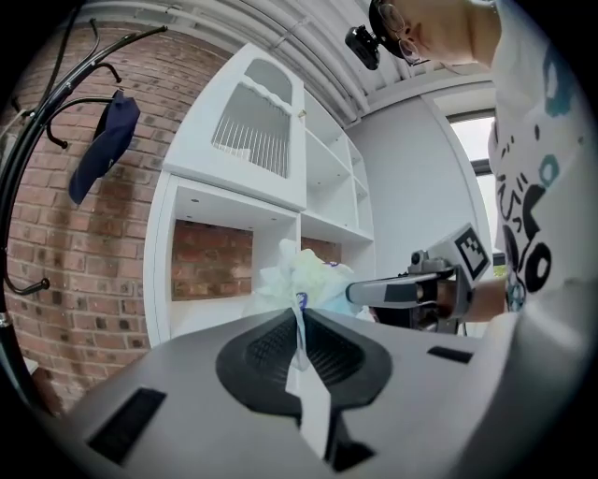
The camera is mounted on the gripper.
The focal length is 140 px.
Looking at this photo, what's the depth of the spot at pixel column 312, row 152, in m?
0.550 m
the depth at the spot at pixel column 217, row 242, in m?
0.478 m
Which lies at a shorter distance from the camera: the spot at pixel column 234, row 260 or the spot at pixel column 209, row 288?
The spot at pixel column 209, row 288
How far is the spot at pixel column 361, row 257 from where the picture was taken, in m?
0.907 m
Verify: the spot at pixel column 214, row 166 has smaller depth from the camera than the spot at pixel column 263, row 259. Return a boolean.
True
